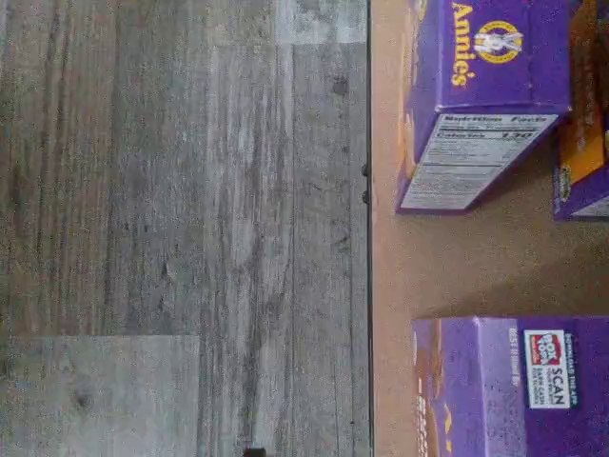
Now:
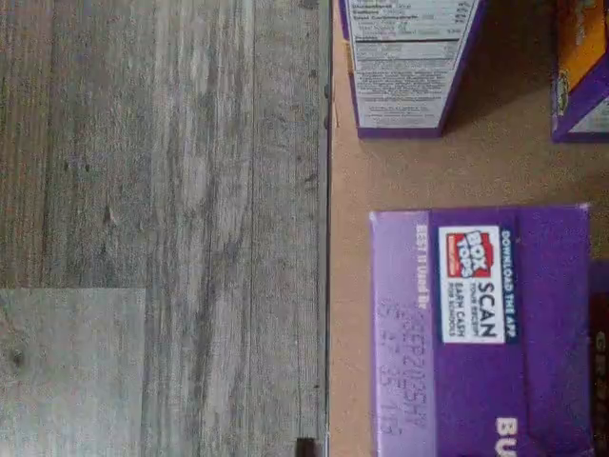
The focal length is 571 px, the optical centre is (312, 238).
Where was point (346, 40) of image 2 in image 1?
[416, 163]
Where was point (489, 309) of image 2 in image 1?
[559, 386]
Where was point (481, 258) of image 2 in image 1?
[553, 351]
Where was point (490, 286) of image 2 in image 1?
[559, 370]
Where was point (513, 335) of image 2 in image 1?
[575, 403]
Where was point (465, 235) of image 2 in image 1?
[542, 336]
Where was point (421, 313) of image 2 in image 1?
[514, 389]
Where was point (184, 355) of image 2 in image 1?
[234, 395]
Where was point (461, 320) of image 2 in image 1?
[541, 393]
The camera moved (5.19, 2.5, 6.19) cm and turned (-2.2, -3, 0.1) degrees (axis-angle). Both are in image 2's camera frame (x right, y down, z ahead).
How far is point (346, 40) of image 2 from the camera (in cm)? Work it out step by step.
Match in image 1: (416, 163)
Lens distortion: small
Corrected for the turn = (416, 163) rotated by (2.2, 3, -0.1) degrees = (448, 139)
Shift in x = 448 - 346 = 102 px
Pixels from centre = 448 - 312 = 136 px
Depth = (focal length × move right - pixels from centre × move ahead) / shift = (571 × 5.19 - 136 × 6.19) / 102 = (2963.49 - 841.84) / 102 = 2121.65 / 102 = 20.8 cm
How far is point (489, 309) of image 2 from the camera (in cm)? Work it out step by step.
Match in image 1: (559, 386)
Lens distortion: small
Corrected for the turn = (559, 386) rotated by (2.2, 3, -0.1) degrees = (593, 366)
Shift in x = 593 - 489 = 104 px
Pixels from centre = 593 - 312 = 281 px
Depth = (focal length × move right - pixels from centre × move ahead) / shift = (571 × 5.19 - 281 × 6.19) / 104 = (2963.49 - 1739.39) / 104 = 1224.1 / 104 = 11.8 cm
